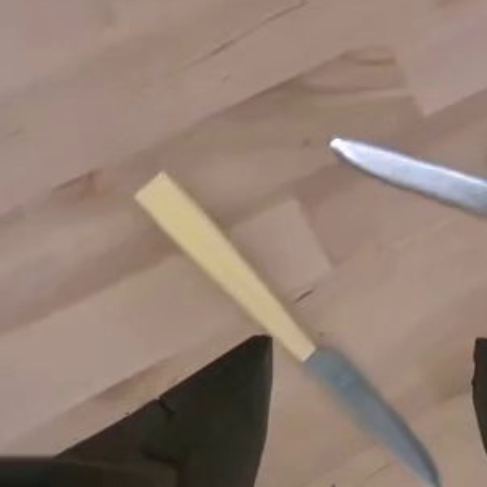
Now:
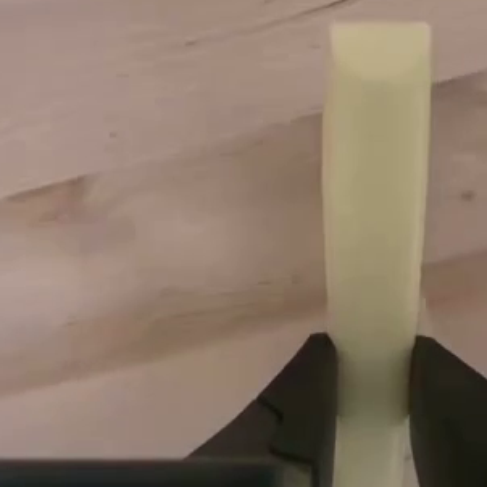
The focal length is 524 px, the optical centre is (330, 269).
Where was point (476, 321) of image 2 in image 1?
[329, 208]
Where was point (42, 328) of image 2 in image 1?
[87, 259]
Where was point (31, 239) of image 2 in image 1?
[71, 210]
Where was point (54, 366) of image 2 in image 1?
[98, 280]
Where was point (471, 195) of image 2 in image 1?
[308, 142]
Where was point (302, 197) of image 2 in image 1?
[218, 158]
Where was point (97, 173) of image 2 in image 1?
[102, 166]
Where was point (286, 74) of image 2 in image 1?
[195, 95]
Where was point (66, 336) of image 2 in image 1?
[102, 261]
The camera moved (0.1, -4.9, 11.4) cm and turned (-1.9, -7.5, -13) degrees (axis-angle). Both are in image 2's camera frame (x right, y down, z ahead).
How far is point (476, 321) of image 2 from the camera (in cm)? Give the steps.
Match in image 1: (329, 208)
Lens distortion: small
With the camera's turn undone = (329, 208) rotated by (1.9, 7.5, 13) degrees = (414, 199)
Disparity in y = 199 − 321 = -122 px
Pixels from centre = 199 − 269 = -70 px
Depth = (focal length × move down − pixels from centre × move ahead) ÷ disparity = (524 × (-4.9) − (-70) × 11.4) ÷ (-122) = (-2567.6 − (-798)) ÷ (-122) = -1769.6 ÷ (-122) = 14.5 cm
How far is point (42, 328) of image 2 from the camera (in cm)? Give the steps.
Match in image 1: (87, 259)
Lens distortion: small
With the camera's turn undone = (87, 259) rotated by (1.9, 7.5, 13) degrees = (175, 198)
Disparity in x = 175 − 42 = 133 px
Pixels from centre = 175 − 330 = -155 px
Depth = (focal length × move right − pixels from centre × move ahead) ÷ disparity = (524 × 0.1 − (-155) × 11.4) ÷ 133 = (52.4 − (-1767)) ÷ 133 = 1819.4 ÷ 133 = 13.7 cm
